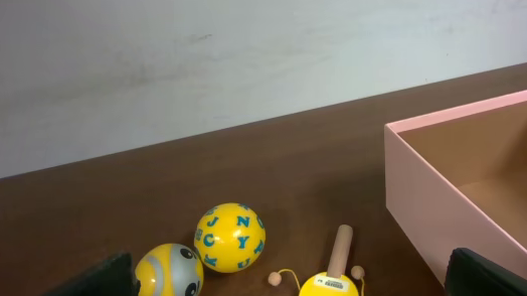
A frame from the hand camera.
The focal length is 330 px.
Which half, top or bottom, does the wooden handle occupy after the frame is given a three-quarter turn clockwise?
top

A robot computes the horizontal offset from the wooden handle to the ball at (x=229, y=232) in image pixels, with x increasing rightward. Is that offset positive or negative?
negative

